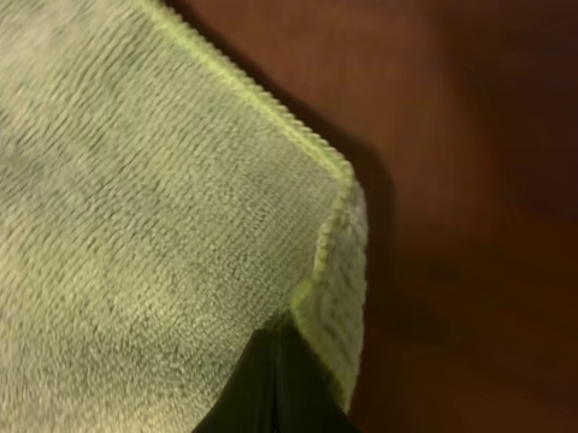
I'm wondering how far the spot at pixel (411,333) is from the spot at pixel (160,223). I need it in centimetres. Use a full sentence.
Measured in 3D, the distance from the spot at pixel (160,223) to the spot at pixel (411,333) is 7.0cm.
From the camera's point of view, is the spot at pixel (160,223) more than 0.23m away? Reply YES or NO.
NO
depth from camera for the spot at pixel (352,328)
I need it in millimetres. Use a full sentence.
The camera is separated from the spot at pixel (352,328) by 94mm.
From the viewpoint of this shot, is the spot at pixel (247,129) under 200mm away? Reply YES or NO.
YES
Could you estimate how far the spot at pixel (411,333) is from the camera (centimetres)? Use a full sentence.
From where the picture was taken, the spot at pixel (411,333) is about 9.9cm away.
